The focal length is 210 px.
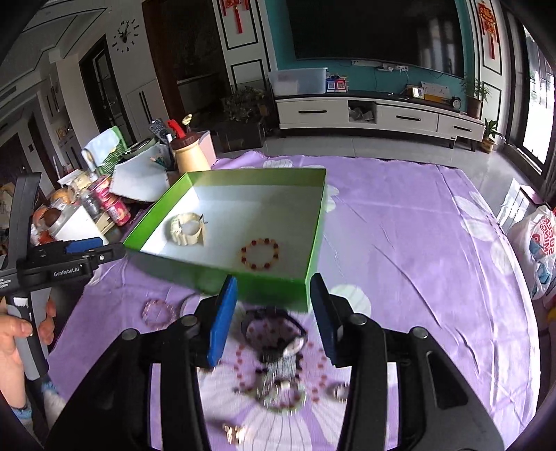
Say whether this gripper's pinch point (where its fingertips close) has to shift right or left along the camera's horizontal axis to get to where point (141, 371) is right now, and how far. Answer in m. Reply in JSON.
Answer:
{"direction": "left", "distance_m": 0.048}

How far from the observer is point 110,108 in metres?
2.449

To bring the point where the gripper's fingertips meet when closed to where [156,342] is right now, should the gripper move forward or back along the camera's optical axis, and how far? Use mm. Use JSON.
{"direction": "back", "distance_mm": 63}

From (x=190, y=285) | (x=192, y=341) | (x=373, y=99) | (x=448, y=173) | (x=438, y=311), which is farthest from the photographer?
(x=373, y=99)

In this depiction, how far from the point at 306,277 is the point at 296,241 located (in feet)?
0.425

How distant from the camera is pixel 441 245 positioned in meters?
0.257

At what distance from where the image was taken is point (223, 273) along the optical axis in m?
0.208

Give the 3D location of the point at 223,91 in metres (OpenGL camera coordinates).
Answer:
(-0.892, 2.338, -3.135)

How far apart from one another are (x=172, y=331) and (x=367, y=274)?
0.802ft

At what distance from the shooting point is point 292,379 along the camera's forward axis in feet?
0.574

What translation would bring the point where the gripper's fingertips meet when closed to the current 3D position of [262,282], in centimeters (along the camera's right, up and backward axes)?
(-1.3, -1.8, -6.9)

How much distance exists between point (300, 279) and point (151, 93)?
2887 mm

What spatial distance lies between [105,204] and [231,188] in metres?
0.321

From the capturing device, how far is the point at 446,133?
1314 mm

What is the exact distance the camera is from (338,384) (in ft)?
0.535

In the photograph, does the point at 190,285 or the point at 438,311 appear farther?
the point at 190,285

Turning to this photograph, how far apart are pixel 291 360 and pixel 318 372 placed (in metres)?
0.032

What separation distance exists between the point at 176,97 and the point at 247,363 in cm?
290.3

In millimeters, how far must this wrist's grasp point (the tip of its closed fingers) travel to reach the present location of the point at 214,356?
66

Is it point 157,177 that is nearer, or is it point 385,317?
point 385,317

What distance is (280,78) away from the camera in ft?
4.739

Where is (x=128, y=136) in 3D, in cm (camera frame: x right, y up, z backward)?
(-240.0, 146.8, -268.1)

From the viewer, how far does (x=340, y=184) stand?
410mm

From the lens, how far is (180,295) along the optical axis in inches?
10.67

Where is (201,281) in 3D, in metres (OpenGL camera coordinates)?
(-0.090, -0.069, -0.244)

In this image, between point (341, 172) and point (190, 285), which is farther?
point (341, 172)

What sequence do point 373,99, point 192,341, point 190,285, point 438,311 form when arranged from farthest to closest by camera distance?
point 373,99 → point 190,285 → point 438,311 → point 192,341
